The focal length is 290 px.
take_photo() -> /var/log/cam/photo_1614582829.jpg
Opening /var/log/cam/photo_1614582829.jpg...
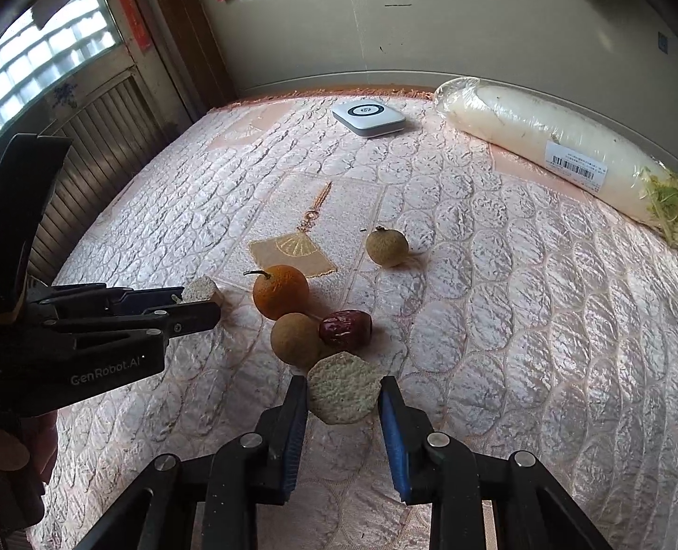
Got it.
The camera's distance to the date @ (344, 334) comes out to 5.6 inches.
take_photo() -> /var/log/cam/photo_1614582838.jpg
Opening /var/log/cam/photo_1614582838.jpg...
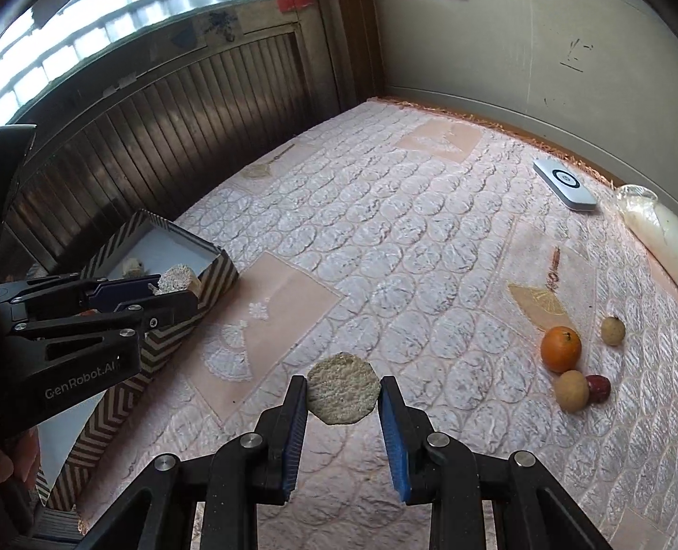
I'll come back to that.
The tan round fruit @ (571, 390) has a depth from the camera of 5.2 inches.
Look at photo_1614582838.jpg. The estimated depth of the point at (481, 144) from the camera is 14.5 inches.
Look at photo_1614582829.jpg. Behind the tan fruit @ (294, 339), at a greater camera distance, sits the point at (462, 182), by 3.2 inches.
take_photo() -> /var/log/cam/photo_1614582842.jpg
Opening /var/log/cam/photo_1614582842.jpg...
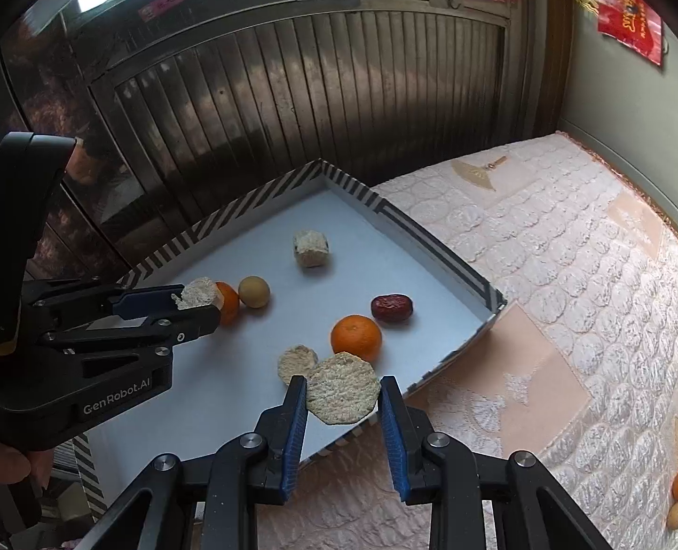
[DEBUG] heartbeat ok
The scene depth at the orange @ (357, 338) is 6.6 inches.
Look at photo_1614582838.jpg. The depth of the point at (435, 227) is 10.4 inches.
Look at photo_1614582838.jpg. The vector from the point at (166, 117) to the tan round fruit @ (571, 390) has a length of 23.6 inches.
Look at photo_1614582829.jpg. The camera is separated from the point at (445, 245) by 7.3 inches.
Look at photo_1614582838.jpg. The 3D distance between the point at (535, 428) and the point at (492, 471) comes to 4.9 inches.
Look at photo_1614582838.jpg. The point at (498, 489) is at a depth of 2.1 inches.
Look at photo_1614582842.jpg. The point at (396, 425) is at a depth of 3.2 inches.
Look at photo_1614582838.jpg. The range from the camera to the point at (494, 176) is 12.2 inches.
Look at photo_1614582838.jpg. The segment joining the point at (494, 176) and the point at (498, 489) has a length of 13.7 inches.
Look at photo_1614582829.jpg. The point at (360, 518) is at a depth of 3.9 inches.
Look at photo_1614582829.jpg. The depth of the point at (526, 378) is 4.8 inches.
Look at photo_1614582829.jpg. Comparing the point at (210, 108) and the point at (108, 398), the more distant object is the point at (210, 108).
